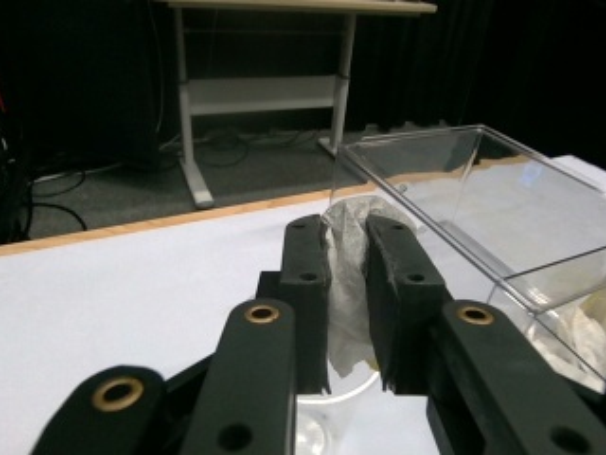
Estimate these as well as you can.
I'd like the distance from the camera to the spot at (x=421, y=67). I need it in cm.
Approximately 218.8 cm.
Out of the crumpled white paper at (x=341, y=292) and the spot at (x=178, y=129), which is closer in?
It's the crumpled white paper at (x=341, y=292).
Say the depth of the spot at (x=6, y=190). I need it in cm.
About 135.3 cm from the camera.
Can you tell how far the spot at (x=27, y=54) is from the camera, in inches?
Roughly 56.9 in from the viewpoint.
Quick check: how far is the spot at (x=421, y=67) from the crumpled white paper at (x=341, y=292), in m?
My estimate is 2.351 m.
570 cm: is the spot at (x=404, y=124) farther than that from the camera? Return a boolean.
False
